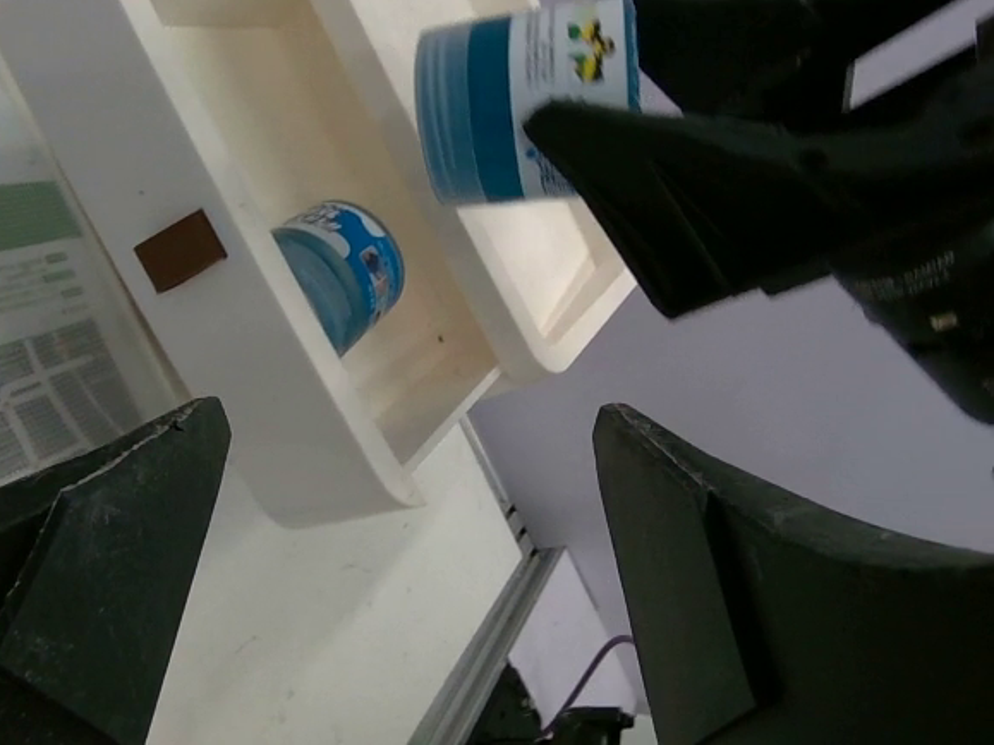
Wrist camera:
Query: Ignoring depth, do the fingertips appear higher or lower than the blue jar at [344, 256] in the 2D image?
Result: Lower
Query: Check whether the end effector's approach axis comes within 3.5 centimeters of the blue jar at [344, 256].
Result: No
